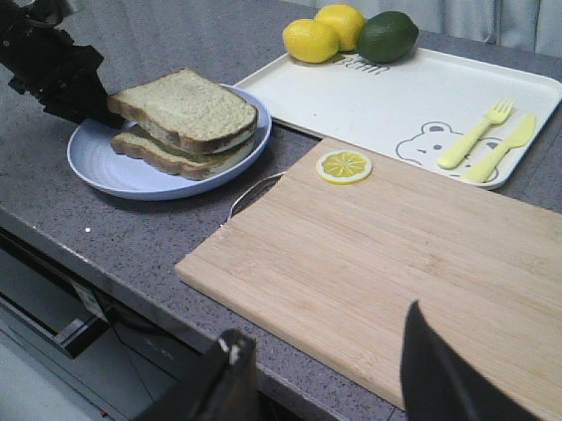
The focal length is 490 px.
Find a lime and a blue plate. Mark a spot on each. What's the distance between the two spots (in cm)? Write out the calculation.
Lime: pixel (389, 35), depth: about 67.7 cm
Blue plate: pixel (123, 176), depth: about 54.2 cm
Difference across the image: about 37.5 cm
Depth difference = 67.7 - 54.2 = 13.5 cm
Distance = sqrt(difference across the image^2 + depth difference^2) = sqrt(37.5^2 + 13.5^2) = 39.9 cm
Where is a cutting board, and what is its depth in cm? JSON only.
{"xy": [525, 286], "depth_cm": 38.9}
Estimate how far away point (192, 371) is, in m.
0.09
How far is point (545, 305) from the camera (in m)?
0.38
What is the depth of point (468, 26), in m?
0.77
